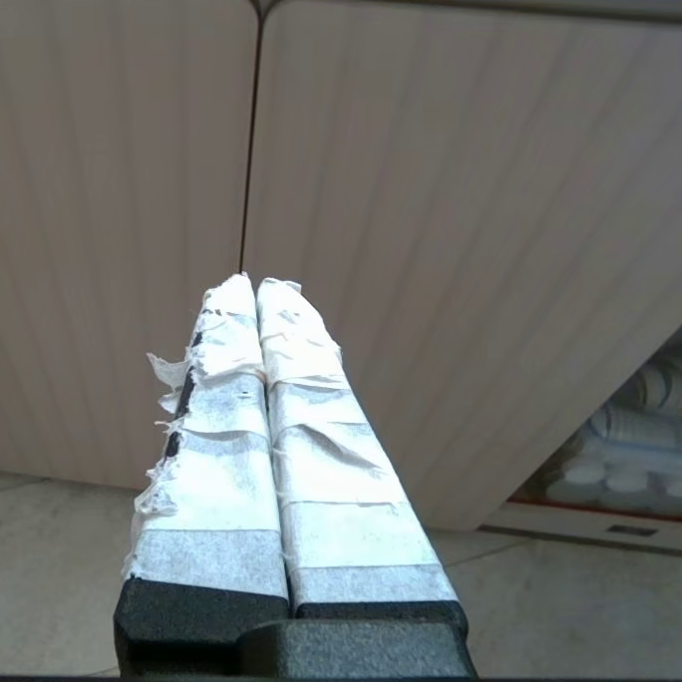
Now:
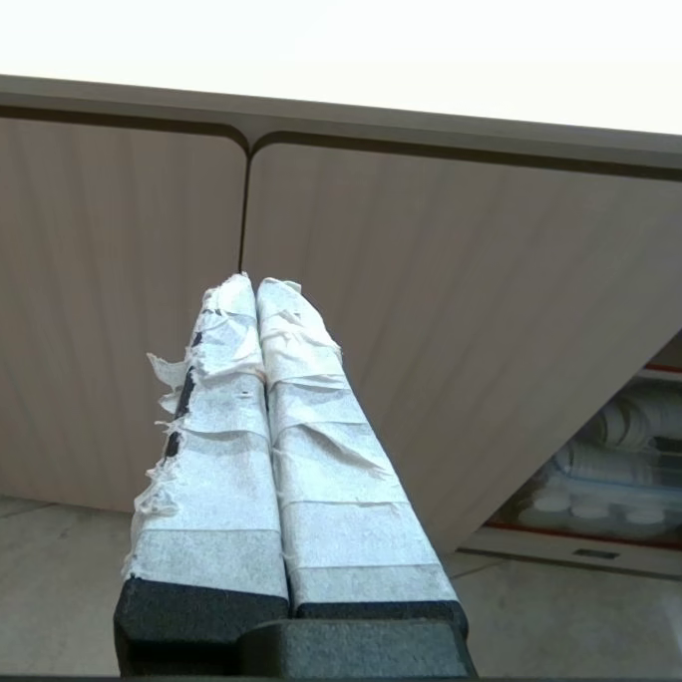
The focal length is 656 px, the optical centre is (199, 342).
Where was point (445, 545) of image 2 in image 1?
[465, 523]
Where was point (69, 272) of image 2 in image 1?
[51, 188]
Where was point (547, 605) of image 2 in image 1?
[578, 587]
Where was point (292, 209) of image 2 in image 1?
[310, 93]
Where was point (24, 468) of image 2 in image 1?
[11, 437]
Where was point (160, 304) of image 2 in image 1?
[155, 227]
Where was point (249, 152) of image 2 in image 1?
[261, 14]
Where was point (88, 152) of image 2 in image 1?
[68, 20]
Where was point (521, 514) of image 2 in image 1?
[550, 488]
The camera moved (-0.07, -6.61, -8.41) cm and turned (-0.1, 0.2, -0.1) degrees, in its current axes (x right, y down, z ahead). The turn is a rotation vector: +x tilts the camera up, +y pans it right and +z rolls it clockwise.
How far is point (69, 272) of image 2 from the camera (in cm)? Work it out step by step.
In image 1: (51, 188)
Lens distortion: small
With the camera's turn undone = (51, 188) rotated by (0.1, -0.2, 0.1) degrees = (49, 186)
Parallax in y = 186 − 272 = -86 px
Pixels from centre = 186 − 342 = -156 px
Depth = (focal length × move down − pixels from centre × move ahead) / parallax = (656 × (-6.61) − (-156) × (-8.41)) / (-86) = (-4336.16 − 1311.96) / (-86) = -5648.12 / (-86) = 65.7 cm
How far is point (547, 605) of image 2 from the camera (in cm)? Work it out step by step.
In image 1: (578, 587)
Lens distortion: small
With the camera's turn undone = (578, 587) rotated by (0.1, -0.2, 0.1) degrees = (574, 586)
Parallax in x = 574 − 547 = 27 px
Pixels from centre = 574 − 199 = 375 px
Depth = (focal length × move right − pixels from centre × move ahead) / parallax = (656 × (-0.07) − 375 × (-8.41)) / 27 = (-45.92 − (-3153.75)) / 27 = 3107.83 / 27 = 115.1 cm
